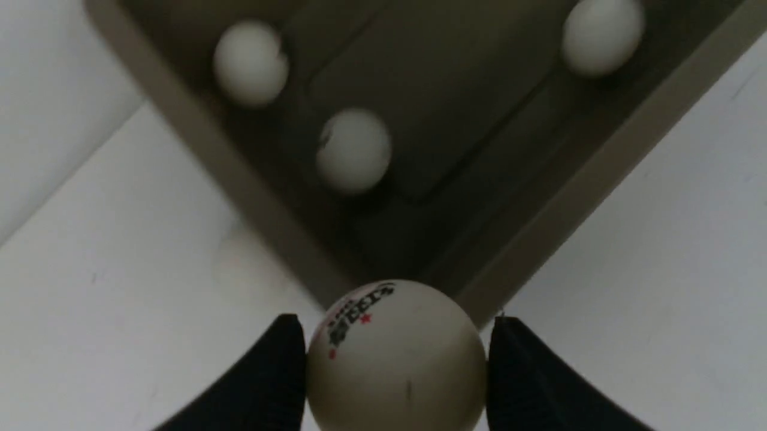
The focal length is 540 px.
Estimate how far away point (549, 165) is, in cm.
29.4
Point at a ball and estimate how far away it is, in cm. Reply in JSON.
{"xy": [395, 367], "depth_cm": 10.0}
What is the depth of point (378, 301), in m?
0.108
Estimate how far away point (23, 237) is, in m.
0.303
